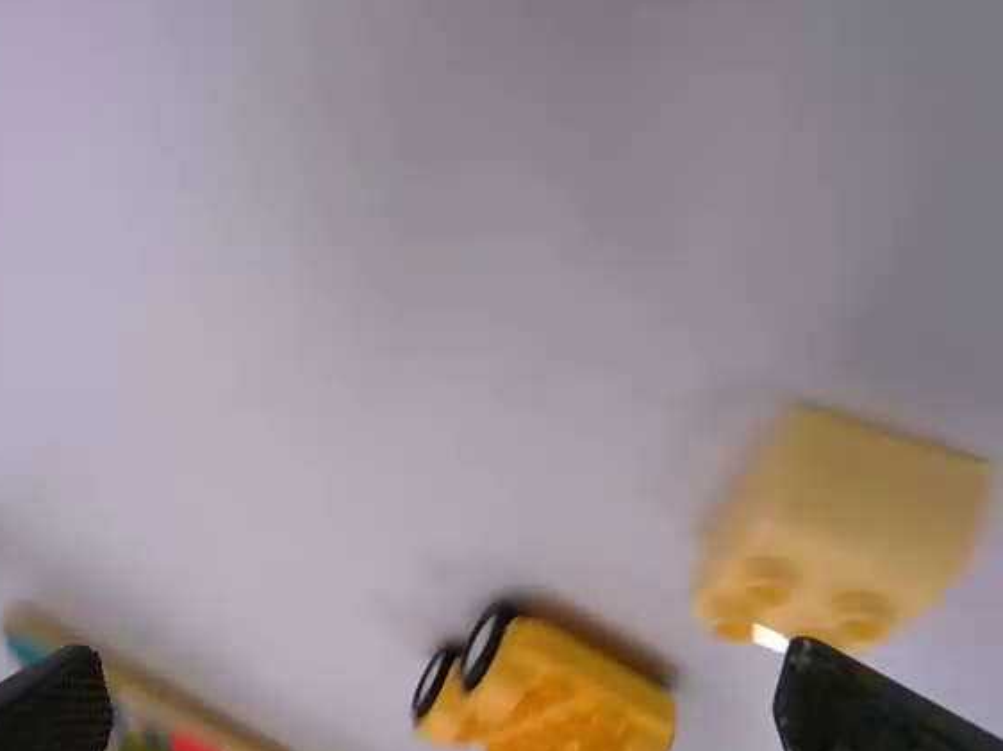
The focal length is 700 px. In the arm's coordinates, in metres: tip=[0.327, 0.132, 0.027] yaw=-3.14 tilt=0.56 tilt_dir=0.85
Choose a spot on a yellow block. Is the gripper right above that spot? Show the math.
Yellow block: at (846, 532)
Where the gripper would land: (565, 374)
Error right in the image ≈ 0.052 m
Error up in the image ≈ -0.004 m
Image right, in the arm's axes = (cos(yaw), sin(yaw)) = (cos(-3.14), sin(-3.14)) = (-1.000, -0.002)
Image up, in the arm's axes = (-sin(yaw), cos(yaw)) = (0.002, -1.000)
Move = error right · image right + error up · image up = 0.052 · (-1.000, -0.002) + (-0.004) · (0.002, -1.000) = (-0.052, 0.004) m
Target = tip + move = (0.327, 0.132) + (-0.052, 0.004) = (0.275, 0.136) m
Length of the move = √((-0.052)² + 0.004²) = 0.052 m
Lined up (within 0.02 m)? 0.052 ≥ 0.02, so no
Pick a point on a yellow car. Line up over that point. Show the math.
Yellow car: at (561, 712)
Where the gripper would land: (565, 374)
Error right in the image ≈ 0.019 m
Error up in the image ≈ -0.107 m
Image right, in the arm's axes = (cos(yaw), sin(yaw)) = (cos(-3.14), sin(-3.14)) = (-1.000, -0.002)
Image up, in the arm's axes = (-sin(yaw), cos(yaw)) = (0.002, -1.000)
Move = error right · image right + error up · image up = 0.019 · (-1.000, -0.002) + (-0.107) · (0.002, -1.000) = (-0.019, 0.107) m
Target = tip + move = (0.327, 0.132) + (-0.019, 0.107) = (0.308, 0.239) m
Length of the move = √((-0.019)² + 0.107²) = 0.109 m
Lined up already (within 0.02 m)? 0.109 ≥ 0.02, so no
